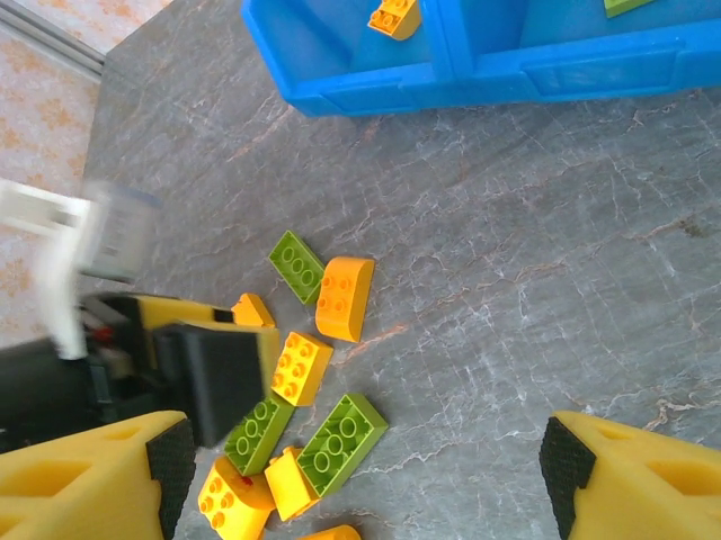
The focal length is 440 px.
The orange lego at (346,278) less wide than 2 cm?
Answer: No
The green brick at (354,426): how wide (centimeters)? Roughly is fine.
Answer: I'd put it at 4 cm.
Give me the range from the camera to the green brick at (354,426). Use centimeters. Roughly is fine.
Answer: 30 cm, roughly.
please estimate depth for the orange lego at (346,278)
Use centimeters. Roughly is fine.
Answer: The camera is 32 cm from the orange lego at (346,278).
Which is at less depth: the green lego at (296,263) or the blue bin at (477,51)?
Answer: The blue bin.
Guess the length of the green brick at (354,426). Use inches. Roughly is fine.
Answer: I'd put the green brick at (354,426) at 3 in.
